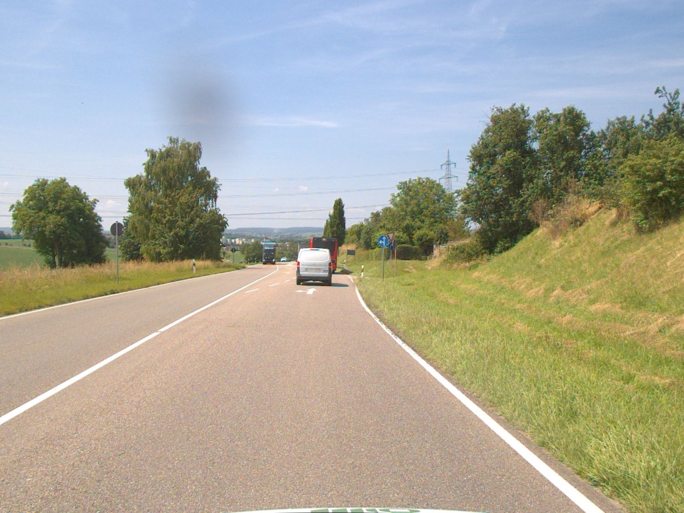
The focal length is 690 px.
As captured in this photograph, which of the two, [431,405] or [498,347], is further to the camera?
[498,347]

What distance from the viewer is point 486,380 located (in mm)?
8095

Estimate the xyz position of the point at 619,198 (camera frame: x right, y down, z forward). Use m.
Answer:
(8.40, -1.68, 21.04)

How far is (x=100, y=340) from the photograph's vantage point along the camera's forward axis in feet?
39.3

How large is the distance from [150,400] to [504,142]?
47.0 m

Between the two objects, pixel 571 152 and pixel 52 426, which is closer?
pixel 52 426

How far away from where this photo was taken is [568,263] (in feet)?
67.7

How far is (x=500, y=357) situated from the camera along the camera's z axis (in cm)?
867

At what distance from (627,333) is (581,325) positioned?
2.15 meters

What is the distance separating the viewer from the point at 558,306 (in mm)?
16666

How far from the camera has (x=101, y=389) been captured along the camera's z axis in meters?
7.72

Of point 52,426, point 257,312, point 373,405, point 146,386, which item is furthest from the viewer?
point 257,312

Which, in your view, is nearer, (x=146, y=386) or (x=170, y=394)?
(x=170, y=394)

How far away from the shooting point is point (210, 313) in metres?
17.9

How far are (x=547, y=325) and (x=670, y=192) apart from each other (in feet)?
18.3

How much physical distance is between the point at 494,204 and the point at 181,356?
45563mm

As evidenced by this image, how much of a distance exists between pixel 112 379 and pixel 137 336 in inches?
172

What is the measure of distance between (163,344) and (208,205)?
6395cm

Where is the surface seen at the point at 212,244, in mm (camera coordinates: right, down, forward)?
(-14964, -1300, 79676)

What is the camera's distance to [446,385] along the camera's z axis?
27.3ft

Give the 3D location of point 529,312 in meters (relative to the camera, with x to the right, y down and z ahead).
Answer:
(4.80, 1.36, 17.73)

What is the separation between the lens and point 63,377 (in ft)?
27.6

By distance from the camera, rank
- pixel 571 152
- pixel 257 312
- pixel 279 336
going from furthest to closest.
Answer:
pixel 571 152 → pixel 257 312 → pixel 279 336
